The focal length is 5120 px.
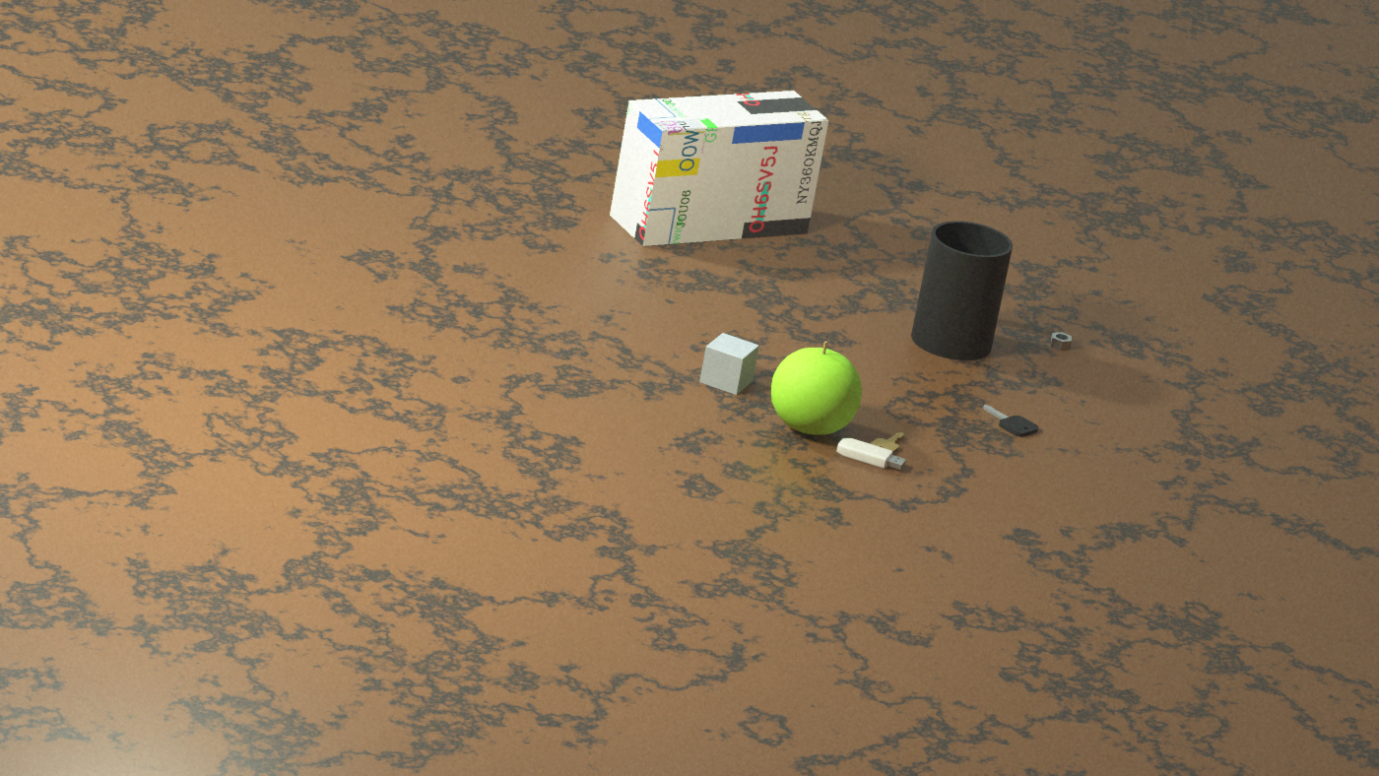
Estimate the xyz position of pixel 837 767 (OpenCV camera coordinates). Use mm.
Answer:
(102, 260, 3506)

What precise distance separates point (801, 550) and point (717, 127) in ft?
1.775

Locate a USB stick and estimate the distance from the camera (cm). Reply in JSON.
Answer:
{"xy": [869, 454], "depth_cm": 392.8}

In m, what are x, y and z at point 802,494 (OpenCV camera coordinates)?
(0.085, 0.081, 3.868)

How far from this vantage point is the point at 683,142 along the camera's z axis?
4196 mm

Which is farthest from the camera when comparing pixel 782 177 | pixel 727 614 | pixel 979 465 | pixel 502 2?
pixel 502 2

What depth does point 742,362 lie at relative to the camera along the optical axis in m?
3.991

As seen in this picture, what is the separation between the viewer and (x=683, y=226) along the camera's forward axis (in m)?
4.236

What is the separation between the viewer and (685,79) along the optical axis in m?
4.565

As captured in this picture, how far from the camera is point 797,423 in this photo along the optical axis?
3939mm

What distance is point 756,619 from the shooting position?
12.067 feet

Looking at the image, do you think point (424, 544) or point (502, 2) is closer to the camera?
point (424, 544)

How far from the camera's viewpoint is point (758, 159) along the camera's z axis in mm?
4241

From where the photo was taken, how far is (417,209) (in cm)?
422.1

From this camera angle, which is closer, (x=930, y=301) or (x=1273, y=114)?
(x=930, y=301)

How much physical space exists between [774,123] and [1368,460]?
56.7 cm

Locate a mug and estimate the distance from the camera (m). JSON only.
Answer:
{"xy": [961, 291], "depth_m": 4.101}

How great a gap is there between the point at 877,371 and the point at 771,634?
0.472 meters

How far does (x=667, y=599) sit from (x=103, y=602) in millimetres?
413
